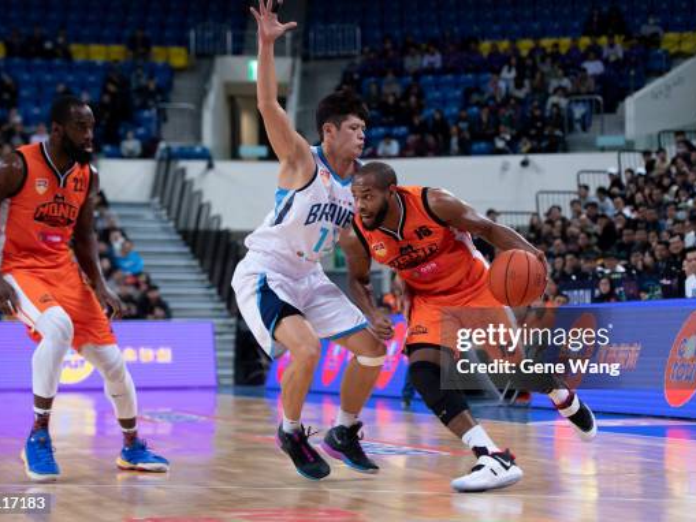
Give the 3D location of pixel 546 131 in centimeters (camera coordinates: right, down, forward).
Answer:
(388, -253, 2400)

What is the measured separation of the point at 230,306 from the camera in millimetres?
22814

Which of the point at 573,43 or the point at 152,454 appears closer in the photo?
the point at 152,454

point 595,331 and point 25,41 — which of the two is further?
point 25,41

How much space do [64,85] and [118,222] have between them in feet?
14.2

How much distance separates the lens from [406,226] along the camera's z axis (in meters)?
6.65

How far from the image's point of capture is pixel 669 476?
7.02m

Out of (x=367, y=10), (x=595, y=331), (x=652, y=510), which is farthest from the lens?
(x=367, y=10)

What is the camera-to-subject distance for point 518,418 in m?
11.8

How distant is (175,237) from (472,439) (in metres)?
18.8

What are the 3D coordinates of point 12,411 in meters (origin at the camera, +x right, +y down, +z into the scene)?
(-3.62, 1.63, 13.30)

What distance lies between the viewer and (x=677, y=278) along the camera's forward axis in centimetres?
1345

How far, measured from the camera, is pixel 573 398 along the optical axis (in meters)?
7.40

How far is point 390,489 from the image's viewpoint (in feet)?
21.3

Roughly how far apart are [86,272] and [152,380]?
435 inches

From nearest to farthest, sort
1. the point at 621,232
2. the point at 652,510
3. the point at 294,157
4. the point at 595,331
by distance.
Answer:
1. the point at 652,510
2. the point at 294,157
3. the point at 595,331
4. the point at 621,232

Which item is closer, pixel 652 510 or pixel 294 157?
pixel 652 510

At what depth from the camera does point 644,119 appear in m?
23.7

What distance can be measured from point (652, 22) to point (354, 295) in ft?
69.3

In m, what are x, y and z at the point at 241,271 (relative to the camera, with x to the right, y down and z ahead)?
(-0.61, 0.06, 7.03)

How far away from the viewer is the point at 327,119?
6.99 metres

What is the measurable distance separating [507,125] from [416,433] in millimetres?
15206

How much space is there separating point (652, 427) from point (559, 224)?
8058 mm
